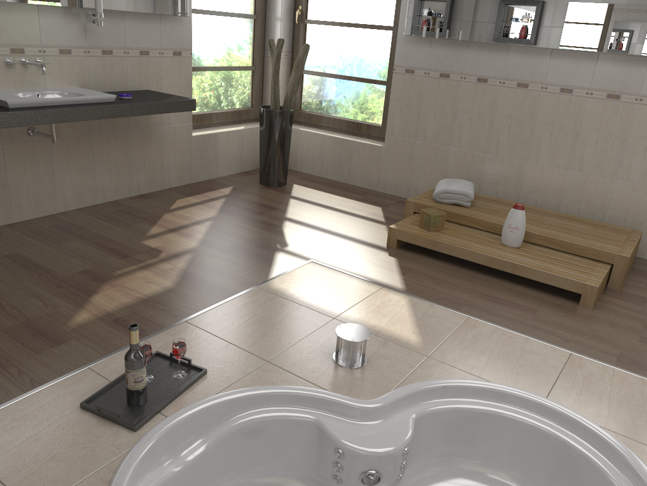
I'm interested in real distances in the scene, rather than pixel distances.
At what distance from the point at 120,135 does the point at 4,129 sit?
2.69 ft

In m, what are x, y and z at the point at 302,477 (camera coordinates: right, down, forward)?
(-0.08, 0.91, 2.17)

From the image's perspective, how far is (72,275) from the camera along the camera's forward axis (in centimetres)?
293

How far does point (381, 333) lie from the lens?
2626 millimetres

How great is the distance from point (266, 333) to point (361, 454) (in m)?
0.78

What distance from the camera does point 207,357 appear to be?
7.62 feet

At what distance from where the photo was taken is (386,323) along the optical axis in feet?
8.93

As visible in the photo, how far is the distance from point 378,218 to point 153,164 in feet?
5.86

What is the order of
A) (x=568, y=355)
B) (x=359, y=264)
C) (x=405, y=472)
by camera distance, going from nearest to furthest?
(x=405, y=472), (x=568, y=355), (x=359, y=264)

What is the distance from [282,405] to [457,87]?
308 cm

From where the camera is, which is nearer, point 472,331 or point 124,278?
point 472,331

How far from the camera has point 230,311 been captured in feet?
8.89

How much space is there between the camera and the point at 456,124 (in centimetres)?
440

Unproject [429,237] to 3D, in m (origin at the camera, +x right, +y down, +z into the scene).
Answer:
(0.67, -0.03, 3.51)

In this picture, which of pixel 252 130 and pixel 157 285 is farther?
pixel 252 130

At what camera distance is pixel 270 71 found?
209 inches

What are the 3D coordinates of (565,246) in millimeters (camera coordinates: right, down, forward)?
(1484, 21, 3431)

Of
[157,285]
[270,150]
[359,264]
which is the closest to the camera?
[157,285]

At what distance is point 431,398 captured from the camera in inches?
88.4

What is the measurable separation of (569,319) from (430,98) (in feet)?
7.31

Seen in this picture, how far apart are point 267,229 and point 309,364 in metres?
1.63

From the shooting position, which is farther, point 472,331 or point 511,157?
point 511,157

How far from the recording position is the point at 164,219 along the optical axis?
3.84 m
